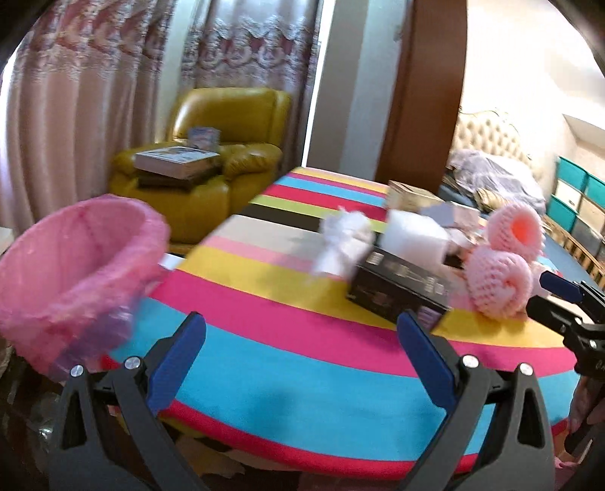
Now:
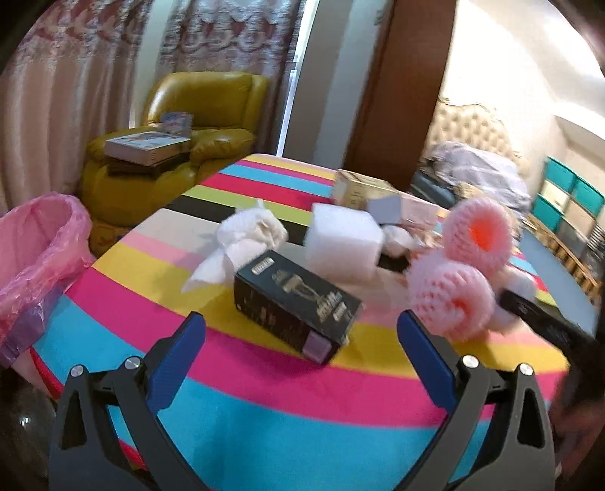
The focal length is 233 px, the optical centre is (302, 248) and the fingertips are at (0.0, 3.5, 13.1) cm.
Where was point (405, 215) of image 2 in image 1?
[456, 219]
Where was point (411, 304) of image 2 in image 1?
[473, 288]
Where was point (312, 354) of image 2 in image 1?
[419, 326]
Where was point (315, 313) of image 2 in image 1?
[425, 290]
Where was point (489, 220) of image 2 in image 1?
[525, 218]
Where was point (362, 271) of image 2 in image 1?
[431, 265]
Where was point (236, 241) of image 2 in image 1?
[346, 239]
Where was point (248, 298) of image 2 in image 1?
[367, 285]
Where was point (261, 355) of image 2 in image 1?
[378, 334]
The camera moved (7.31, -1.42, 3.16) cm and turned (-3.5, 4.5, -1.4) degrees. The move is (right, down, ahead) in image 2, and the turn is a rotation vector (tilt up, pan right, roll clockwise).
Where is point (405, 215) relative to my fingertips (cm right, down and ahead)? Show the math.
Same point in image 1: (456, 219)
Lens distortion: too large to triangulate
Depth by eye ≈ 25.0 cm
Right of the camera ≈ 11.9 cm
Down from the camera ≈ -3.8 cm
From the fingertips = (right, down, depth) - fingertips = (11.9, -3.8, 25.0) - (0.0, 3.5, 13.1) = (11.9, -7.3, 11.9) cm
Would closing now pinch that exact spot? no
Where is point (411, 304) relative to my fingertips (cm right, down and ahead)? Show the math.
Same point in image 1: (473, 288)
Lens distortion: too large to triangulate
Depth by eye ≈ 16.4 cm
Right of the camera ≈ 8.5 cm
Down from the camera ≈ 4.3 cm
From the fingertips = (right, down, depth) - fingertips = (8.5, 4.3, 16.4) - (0.0, 3.5, 13.1) = (8.5, 0.8, 3.3) cm
Would closing now pinch that exact spot? no
